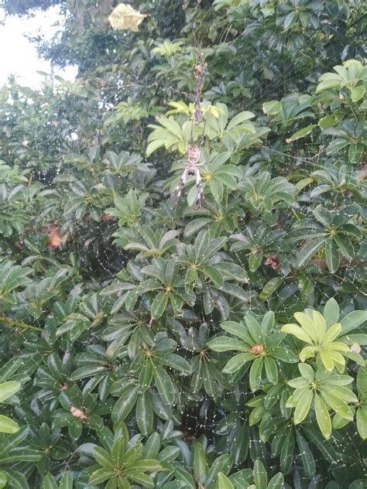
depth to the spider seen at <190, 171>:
63.4 cm
